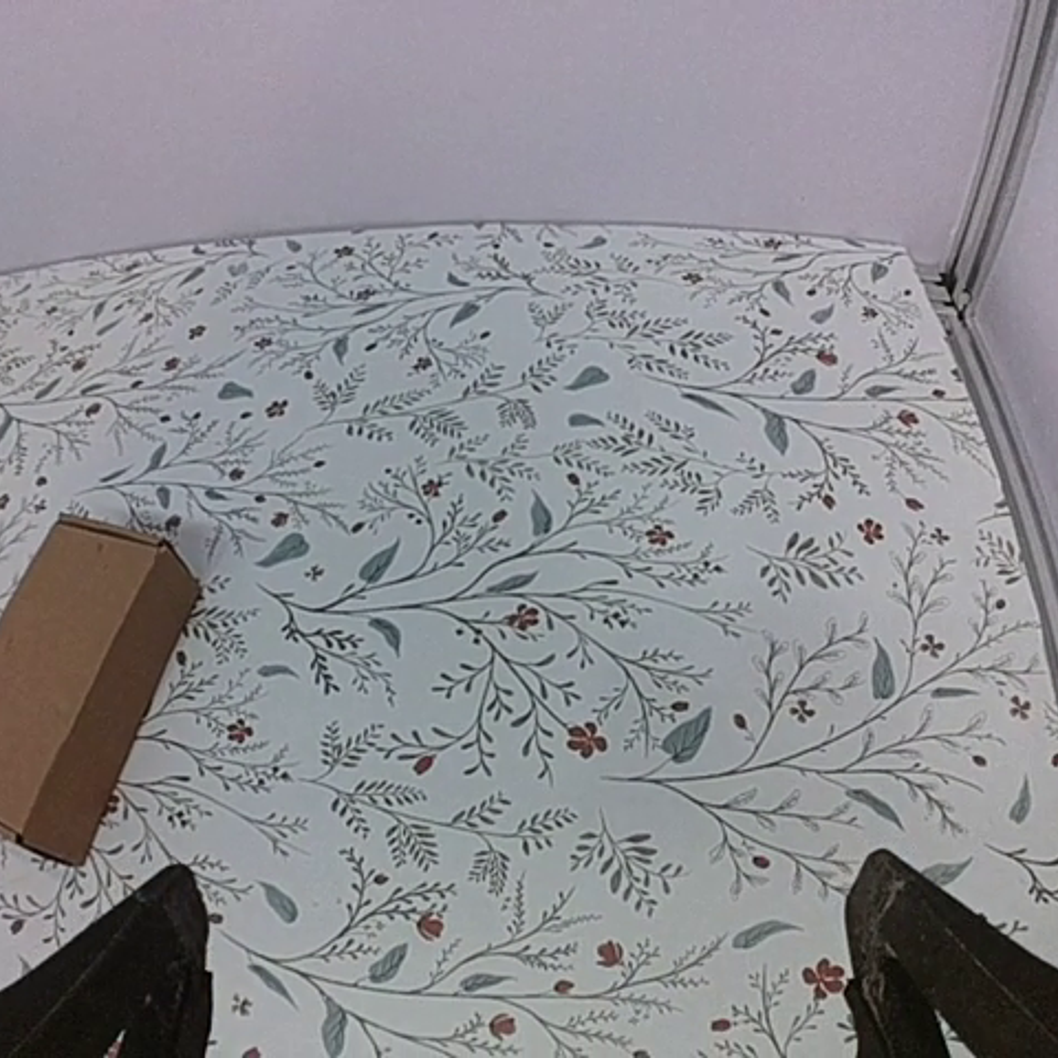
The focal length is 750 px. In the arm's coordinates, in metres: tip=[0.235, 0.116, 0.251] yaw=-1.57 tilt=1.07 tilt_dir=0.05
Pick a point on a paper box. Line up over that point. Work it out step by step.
Paper box: at (62, 682)
Going straight down, the gripper lands at: (574, 976)
Error right in the picture ~ -0.254 m
Error up in the picture ~ 0.124 m
Picture right, in the arm's axes = (cos(yaw), sin(yaw)) = (cos(-1.57), sin(-1.57)) = (0.001, -1.000)
Picture up, in the arm's axes = (-sin(yaw), cos(yaw)) = (1.000, 0.001)
Move = error right * picture right + error up * picture up = -0.254 * (0.001, -1.000) + 0.124 * (1.000, 0.001) = (0.124, 0.254) m
New position = tip + move = (0.235, 0.116) + (0.124, 0.254) = (0.359, 0.370) m
Distance to move = sqrt(0.124**2 + 0.254**2) = 0.283 m
Already lined up (within 0.02 m)? 0.283 >= 0.02, so no
